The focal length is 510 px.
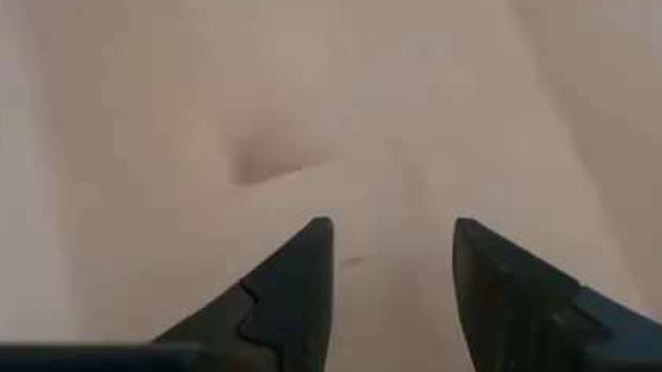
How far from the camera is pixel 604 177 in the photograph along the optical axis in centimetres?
14.4

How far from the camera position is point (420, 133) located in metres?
0.145

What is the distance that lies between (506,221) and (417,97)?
4.3cm

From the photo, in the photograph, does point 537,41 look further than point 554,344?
Yes

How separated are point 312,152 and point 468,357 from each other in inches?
2.71

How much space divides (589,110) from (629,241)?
4.0 centimetres

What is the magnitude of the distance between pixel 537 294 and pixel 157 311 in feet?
0.323

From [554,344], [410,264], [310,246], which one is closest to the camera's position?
[554,344]

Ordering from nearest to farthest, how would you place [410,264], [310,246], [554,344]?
1. [554,344]
2. [310,246]
3. [410,264]

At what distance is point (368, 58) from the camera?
15.0 cm

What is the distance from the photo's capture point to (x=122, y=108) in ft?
0.475

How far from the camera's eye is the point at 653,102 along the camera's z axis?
0.149 metres

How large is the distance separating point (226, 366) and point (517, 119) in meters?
0.129

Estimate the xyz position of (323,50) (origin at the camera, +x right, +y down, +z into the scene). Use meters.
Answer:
(-0.002, -0.040, 0.150)

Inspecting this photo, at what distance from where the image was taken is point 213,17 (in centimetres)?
15.2

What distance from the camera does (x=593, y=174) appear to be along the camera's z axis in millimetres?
144

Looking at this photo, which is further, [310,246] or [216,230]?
[216,230]

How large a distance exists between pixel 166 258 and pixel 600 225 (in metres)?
0.120

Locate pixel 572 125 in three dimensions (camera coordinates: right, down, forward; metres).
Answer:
(0.072, -0.018, 0.147)

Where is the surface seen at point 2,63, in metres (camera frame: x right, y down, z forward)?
(-0.094, -0.035, 0.147)

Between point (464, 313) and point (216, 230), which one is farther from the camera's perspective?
point (216, 230)

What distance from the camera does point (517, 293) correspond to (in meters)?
0.074

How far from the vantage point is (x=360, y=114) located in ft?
0.479
